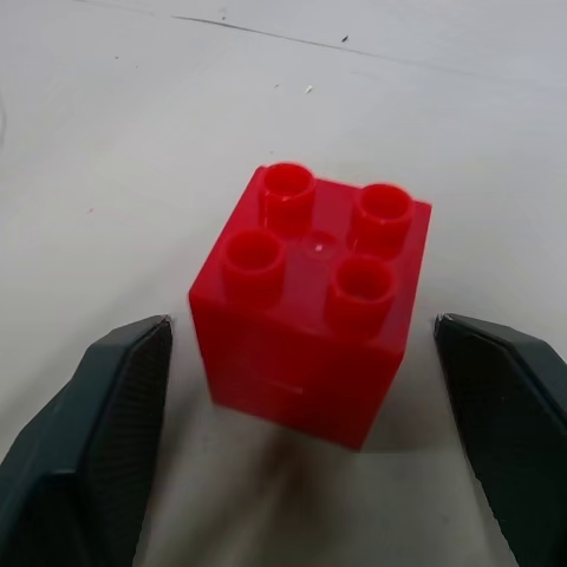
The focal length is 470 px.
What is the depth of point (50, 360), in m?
0.11
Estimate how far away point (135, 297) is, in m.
0.12
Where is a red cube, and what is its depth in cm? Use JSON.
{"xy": [302, 292], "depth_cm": 7.3}
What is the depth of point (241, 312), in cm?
7.1
